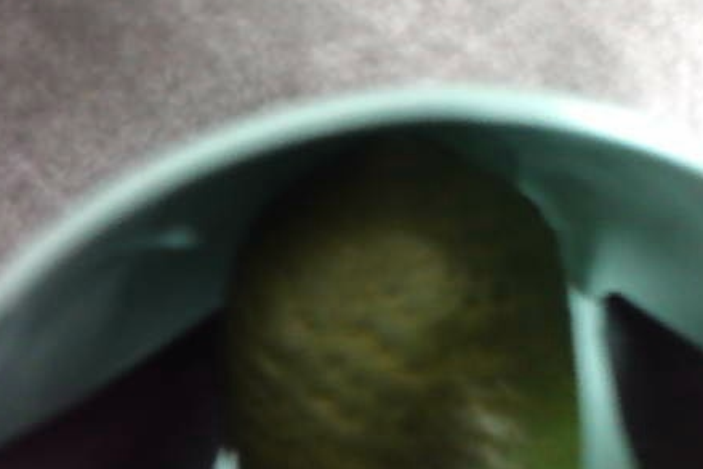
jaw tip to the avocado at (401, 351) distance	40 mm
